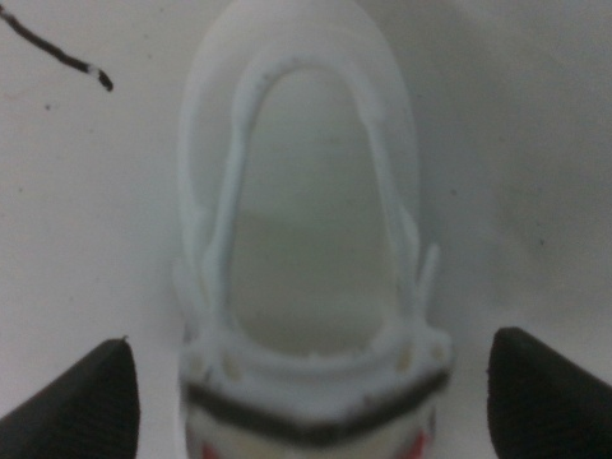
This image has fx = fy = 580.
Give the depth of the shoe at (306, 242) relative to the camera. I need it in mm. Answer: 130 millimeters
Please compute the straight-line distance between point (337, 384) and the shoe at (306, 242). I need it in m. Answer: 0.038 meters
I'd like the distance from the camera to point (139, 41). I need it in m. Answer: 0.120 meters
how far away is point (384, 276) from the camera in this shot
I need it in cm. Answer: 13.3 centimeters
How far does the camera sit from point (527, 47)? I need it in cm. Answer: 12.5 centimeters
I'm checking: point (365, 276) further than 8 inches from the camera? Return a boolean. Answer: false
